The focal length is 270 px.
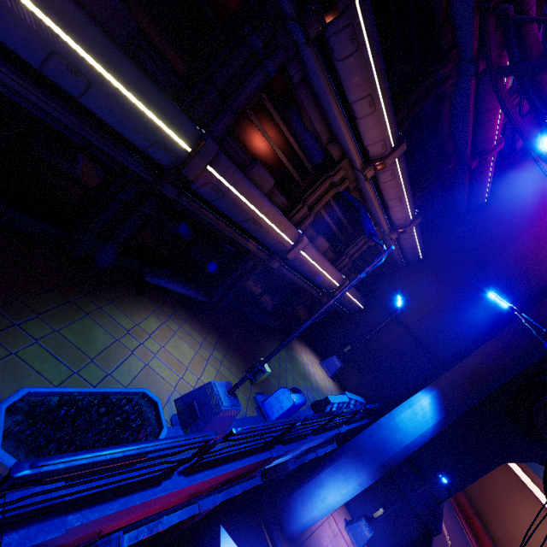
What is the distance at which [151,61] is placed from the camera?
565 centimetres

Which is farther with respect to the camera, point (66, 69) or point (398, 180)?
point (398, 180)

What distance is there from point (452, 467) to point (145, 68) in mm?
20701

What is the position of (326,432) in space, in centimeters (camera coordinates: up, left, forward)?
(-586, -194, 1012)

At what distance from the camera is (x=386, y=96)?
25.6 feet

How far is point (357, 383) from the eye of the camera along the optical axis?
55.8ft

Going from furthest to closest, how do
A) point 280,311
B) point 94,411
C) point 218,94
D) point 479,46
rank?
point 280,311, point 479,46, point 218,94, point 94,411

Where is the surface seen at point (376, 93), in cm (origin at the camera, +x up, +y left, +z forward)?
(494, -283, 750)

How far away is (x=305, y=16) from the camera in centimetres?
562

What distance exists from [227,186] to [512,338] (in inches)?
531

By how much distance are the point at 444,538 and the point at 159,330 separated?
31.9 metres

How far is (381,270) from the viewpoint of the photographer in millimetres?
17750

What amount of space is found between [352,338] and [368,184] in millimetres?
10611

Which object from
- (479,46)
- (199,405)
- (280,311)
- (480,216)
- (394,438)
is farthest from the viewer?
(480,216)

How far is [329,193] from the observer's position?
10.5 metres

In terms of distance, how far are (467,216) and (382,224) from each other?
756 centimetres

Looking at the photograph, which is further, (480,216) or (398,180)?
(480,216)

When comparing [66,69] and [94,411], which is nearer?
[94,411]

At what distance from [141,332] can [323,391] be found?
1013cm

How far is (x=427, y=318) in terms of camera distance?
52.4ft

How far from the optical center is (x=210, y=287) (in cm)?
1099

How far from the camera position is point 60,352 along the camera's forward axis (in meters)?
5.14

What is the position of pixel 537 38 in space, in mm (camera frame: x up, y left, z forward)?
(6484, -7287, 7559)
